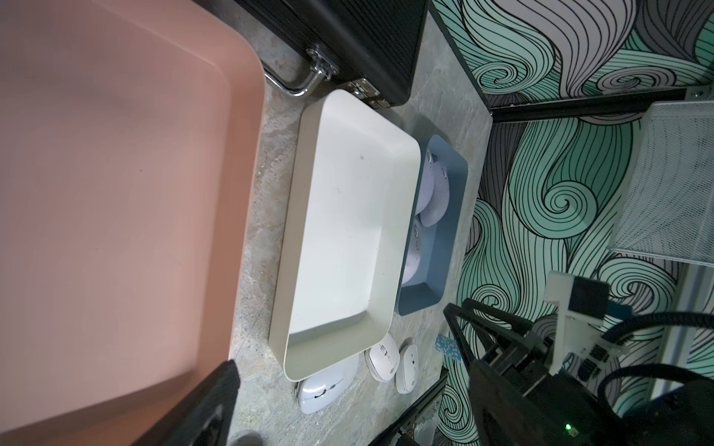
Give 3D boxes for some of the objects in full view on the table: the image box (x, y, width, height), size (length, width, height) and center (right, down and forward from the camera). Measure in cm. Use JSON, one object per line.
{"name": "white tray", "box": [268, 90, 153, 291], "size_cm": [27.6, 18.7, 4.0], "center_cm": [-0.6, 2.1, 30.7]}

